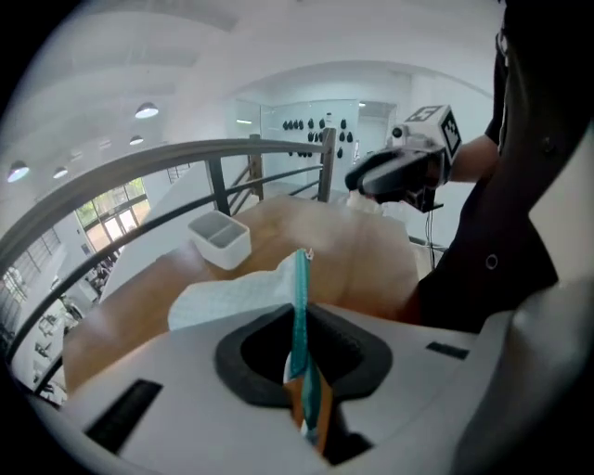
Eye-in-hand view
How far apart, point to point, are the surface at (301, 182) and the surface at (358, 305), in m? 4.38
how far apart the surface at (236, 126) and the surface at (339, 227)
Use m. 3.79
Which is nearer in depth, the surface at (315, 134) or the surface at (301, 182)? surface at (315, 134)
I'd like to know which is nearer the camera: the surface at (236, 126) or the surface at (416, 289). surface at (416, 289)
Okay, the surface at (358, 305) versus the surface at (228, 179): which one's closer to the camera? surface at (358, 305)
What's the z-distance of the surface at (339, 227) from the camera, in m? 0.45
